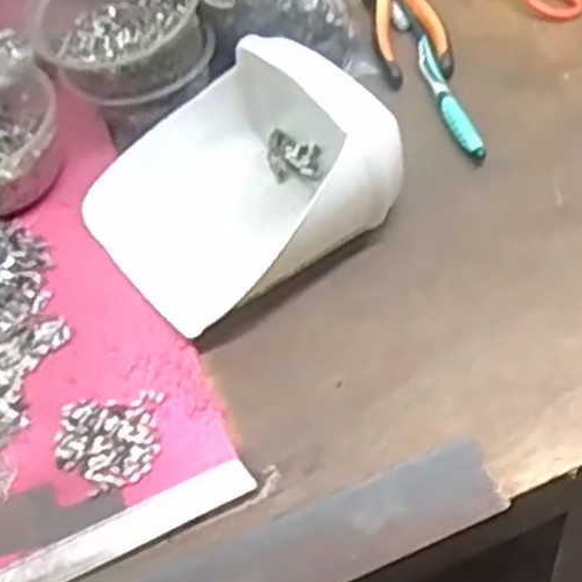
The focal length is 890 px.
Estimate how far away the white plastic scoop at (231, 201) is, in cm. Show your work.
Edges: (139, 291), (359, 83)
Actual size ≈ 19.0 cm
Size in pixels = √((359 - 139)² + (291 - 83)²) = 303 px
Depth = focal length × actual size / size in pixels = 890 × 19.0 / 303 = 55.8 cm
